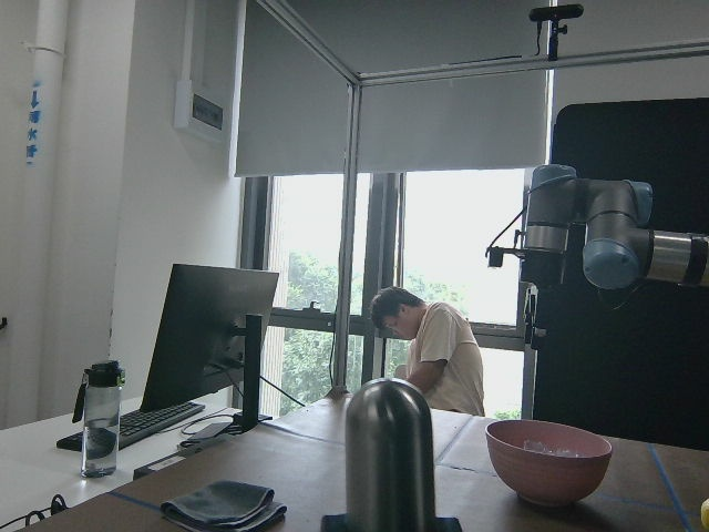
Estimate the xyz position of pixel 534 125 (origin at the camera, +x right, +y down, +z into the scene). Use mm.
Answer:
(867, -692, 2489)

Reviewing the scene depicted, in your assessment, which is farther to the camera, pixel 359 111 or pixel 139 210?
pixel 139 210

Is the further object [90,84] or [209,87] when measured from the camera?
[209,87]

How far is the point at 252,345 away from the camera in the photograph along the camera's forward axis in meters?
1.285

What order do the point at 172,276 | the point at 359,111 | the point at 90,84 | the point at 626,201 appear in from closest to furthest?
the point at 626,201 → the point at 172,276 → the point at 359,111 → the point at 90,84

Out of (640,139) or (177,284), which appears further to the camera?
(640,139)

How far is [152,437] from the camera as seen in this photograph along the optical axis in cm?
133.0

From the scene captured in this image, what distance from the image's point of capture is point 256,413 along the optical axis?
1.287 m

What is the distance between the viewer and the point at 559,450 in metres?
0.915

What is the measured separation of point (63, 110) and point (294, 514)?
2376mm

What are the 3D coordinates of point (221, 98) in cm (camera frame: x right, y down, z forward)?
(-75.8, -96.7, 291.6)

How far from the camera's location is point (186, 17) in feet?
8.679

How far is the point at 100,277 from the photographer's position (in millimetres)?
2315

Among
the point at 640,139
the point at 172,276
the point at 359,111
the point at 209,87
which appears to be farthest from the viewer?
the point at 209,87

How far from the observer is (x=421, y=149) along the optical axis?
8.836 feet

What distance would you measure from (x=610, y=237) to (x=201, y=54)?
254.0 centimetres

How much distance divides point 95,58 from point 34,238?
0.873 meters

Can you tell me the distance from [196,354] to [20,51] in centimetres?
209.9

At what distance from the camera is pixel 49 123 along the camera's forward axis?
2339 mm

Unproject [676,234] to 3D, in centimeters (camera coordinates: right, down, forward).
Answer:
(48.5, -5.2, 77.7)

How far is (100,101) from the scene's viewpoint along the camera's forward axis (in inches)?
92.34

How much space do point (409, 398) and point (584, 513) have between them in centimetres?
78.9

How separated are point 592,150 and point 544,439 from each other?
170.2 centimetres
